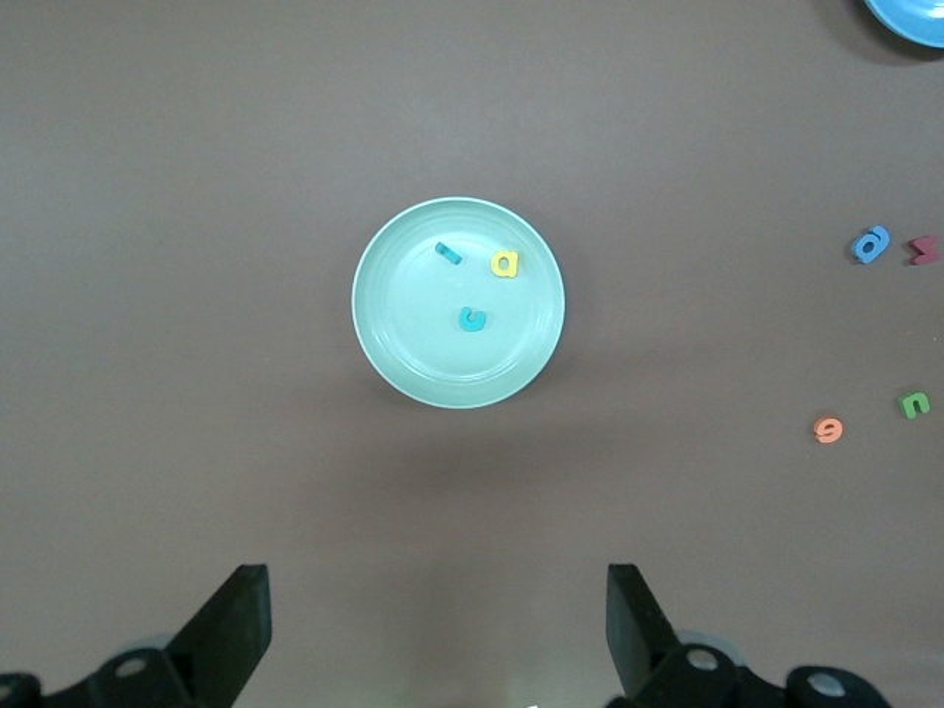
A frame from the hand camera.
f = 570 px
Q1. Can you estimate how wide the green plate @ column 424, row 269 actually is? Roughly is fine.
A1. 20 cm, roughly.

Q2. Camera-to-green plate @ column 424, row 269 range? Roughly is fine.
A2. Somewhere near 54 cm.

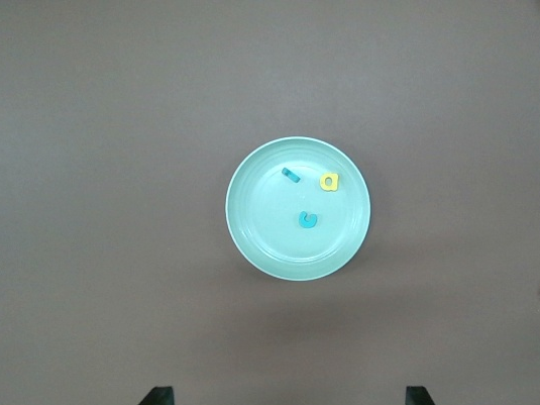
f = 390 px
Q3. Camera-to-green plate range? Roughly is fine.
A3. Somewhere near 55 cm.

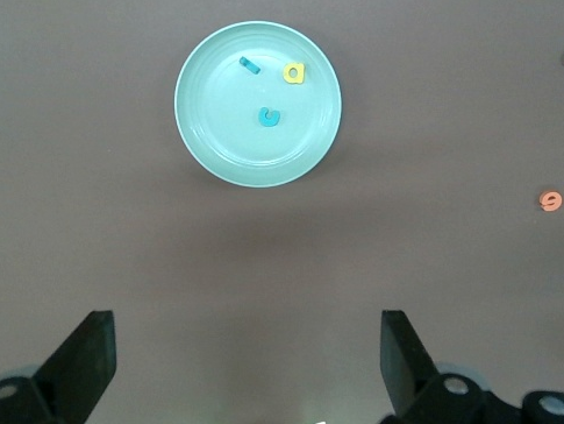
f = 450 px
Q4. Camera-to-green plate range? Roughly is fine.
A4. Somewhere near 54 cm.

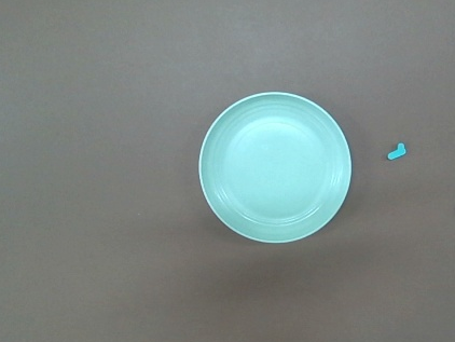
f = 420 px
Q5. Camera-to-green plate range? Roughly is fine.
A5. Somewhere near 56 cm.

